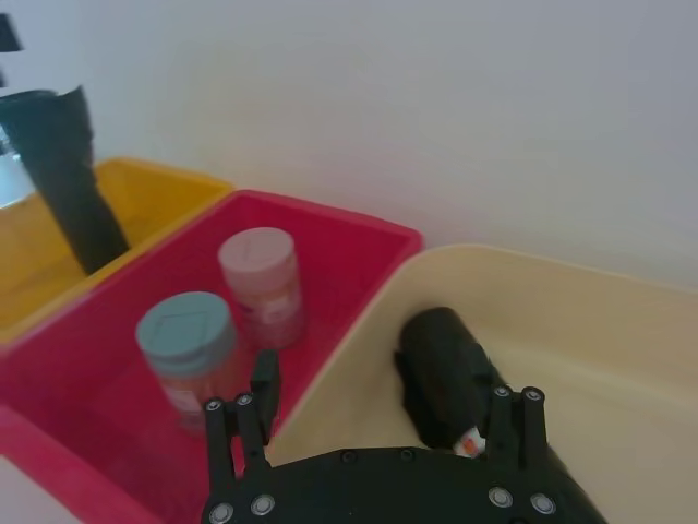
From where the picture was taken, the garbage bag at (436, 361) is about 10.5 in away.
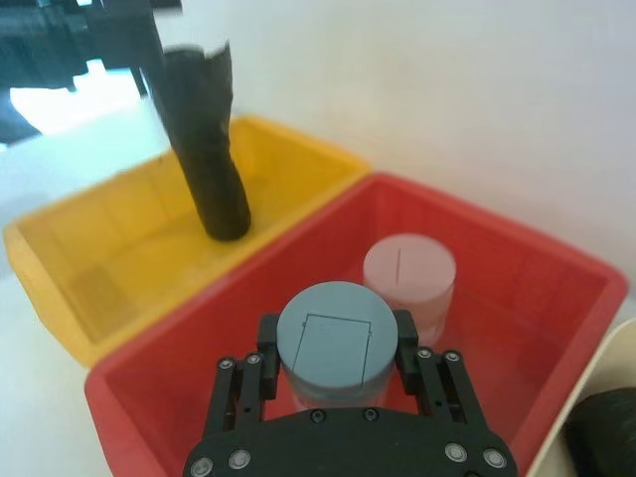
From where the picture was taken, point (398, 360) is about 6.0 in away.
